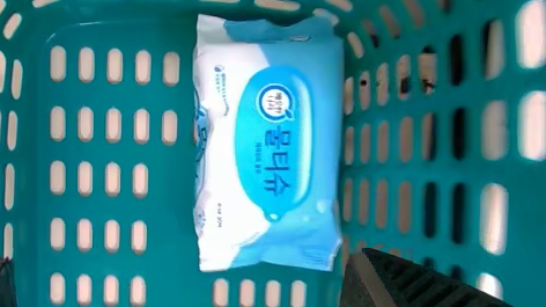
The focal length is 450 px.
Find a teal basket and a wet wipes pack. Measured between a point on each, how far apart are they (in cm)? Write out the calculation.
Teal basket: pixel (17, 96), depth ~ 26.5 cm
Wet wipes pack: pixel (267, 79), depth ~ 24.4 cm
Difference in the image plane ~ 14.5 cm
Depth difference = 26.5 - 24.4 = 2.1 cm
Distance = sqrt(difference in the image plane**2 + depth difference**2) = sqrt(14.5**2 + 2.1**2) = 14.7 cm
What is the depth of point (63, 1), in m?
0.257
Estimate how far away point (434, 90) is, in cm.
19.6
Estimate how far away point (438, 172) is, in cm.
19.4
